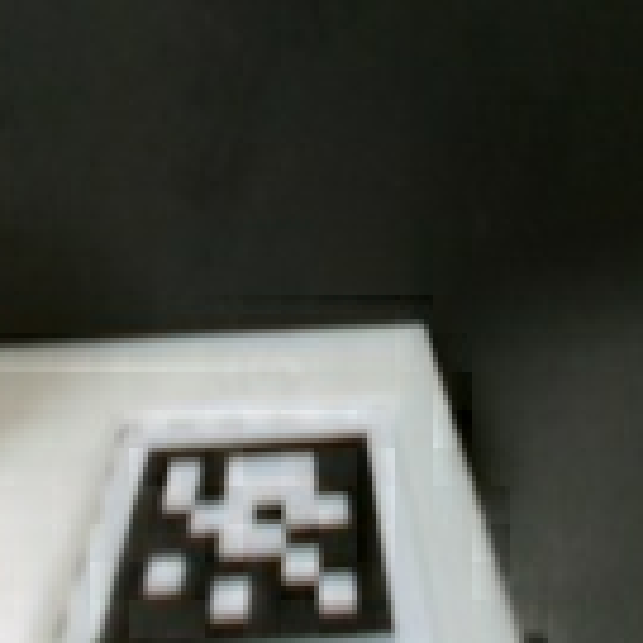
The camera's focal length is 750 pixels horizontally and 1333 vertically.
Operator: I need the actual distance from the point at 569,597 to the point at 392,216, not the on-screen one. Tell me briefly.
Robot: Somewhere around 1.4 inches.
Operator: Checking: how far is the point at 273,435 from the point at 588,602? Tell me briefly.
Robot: Somewhere around 1.8 inches.
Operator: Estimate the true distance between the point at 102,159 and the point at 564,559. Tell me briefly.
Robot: Straight line: 2.4 inches.
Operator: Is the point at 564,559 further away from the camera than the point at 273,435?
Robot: Yes
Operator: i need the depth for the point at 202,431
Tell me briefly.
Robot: 2.7 inches or so.
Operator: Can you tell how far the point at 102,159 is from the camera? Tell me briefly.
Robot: 3.2 inches, roughly.
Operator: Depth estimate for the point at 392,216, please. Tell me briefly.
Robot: 3.2 inches from the camera.
